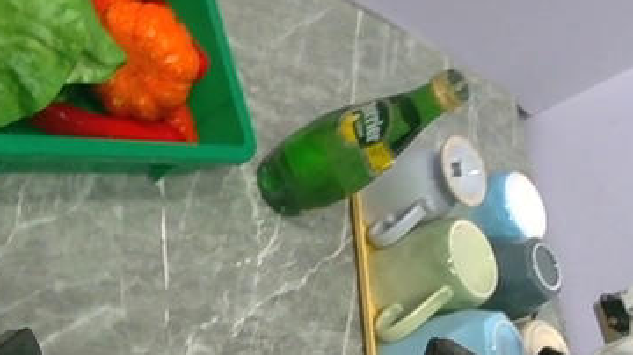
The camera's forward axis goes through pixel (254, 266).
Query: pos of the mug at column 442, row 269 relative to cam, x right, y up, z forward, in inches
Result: [6.2, -0.1, 22.8]
